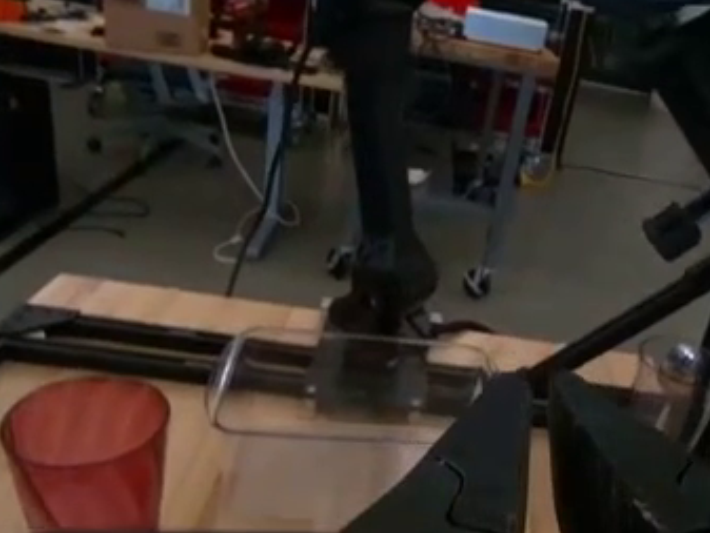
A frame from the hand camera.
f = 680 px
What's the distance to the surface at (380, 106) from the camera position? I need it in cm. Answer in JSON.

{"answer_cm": 63.0}

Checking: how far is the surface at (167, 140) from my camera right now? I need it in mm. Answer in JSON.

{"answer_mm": 4158}

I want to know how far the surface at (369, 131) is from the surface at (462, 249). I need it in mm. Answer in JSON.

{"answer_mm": 2622}

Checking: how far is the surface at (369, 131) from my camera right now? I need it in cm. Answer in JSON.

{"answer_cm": 63.9}

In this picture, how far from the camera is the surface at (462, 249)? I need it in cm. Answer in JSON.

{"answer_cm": 321.3}

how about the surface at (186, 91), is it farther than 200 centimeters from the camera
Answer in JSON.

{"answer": true}

